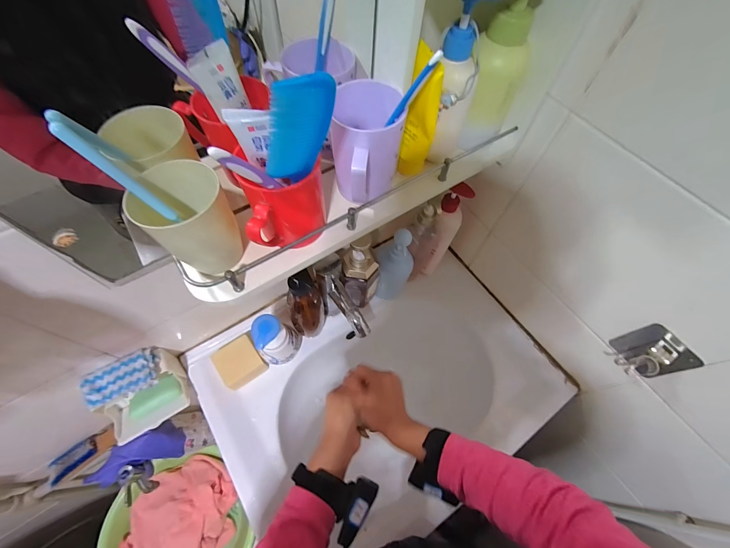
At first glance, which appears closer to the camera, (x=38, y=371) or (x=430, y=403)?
(x=38, y=371)

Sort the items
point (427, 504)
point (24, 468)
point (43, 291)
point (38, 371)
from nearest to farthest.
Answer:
1. point (43, 291)
2. point (38, 371)
3. point (427, 504)
4. point (24, 468)

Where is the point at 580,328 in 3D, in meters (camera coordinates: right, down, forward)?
(0.384, 0.098, 0.559)

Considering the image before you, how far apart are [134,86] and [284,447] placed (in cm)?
74.5

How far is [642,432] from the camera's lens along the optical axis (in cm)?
55.9

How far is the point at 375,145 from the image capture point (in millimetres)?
327

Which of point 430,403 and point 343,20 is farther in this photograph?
point 430,403

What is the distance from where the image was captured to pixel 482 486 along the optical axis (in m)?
0.368

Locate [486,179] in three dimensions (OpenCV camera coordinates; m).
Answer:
(0.216, -0.168, 0.557)

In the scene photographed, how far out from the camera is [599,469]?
689mm

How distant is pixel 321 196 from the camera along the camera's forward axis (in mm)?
360

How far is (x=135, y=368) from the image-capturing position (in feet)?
1.627

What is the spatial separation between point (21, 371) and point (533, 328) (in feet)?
2.721

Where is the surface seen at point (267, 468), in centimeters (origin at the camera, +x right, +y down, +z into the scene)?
(-16.7, 33.5, 54.0)

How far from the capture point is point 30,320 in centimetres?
34.9

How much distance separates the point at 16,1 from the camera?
1.479 ft

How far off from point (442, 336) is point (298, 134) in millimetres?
636

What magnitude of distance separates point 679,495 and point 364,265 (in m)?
0.689

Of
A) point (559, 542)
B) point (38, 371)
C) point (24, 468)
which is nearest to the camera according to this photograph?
point (559, 542)

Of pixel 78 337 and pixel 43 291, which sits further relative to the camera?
pixel 78 337

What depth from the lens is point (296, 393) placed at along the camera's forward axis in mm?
648

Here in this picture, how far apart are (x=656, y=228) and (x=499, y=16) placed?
307 millimetres

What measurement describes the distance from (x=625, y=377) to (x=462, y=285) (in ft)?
1.097
